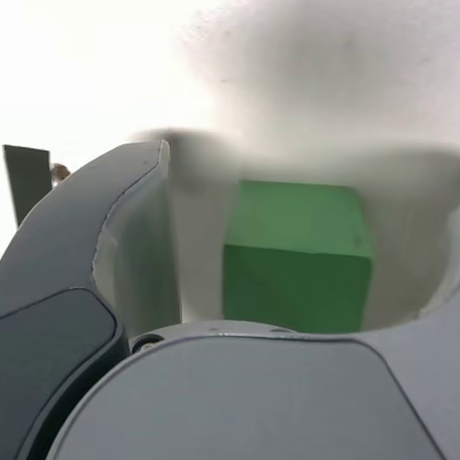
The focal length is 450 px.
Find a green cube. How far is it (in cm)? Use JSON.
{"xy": [298, 267], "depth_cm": 11.9}
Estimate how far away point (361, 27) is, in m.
0.126
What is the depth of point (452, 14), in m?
0.119
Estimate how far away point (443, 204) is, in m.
0.144
